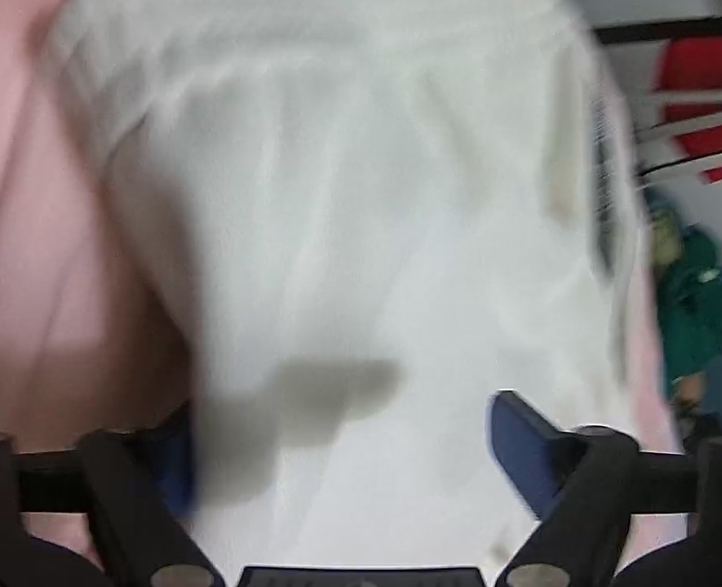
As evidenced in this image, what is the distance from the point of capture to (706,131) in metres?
1.33

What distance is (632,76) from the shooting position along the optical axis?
1.62 meters

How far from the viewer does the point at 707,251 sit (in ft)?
5.05

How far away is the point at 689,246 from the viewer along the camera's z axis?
156.4cm

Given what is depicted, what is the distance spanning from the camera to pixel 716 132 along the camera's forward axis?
52.03 inches

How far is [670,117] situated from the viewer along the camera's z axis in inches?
53.26

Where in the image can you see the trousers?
[356,195]

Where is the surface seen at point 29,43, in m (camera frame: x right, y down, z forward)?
(-0.105, -0.077, 0.161)

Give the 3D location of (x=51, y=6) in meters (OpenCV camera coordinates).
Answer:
(-0.103, -0.093, 0.167)

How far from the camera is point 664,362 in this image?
1465 mm

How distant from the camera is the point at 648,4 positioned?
63.86 inches
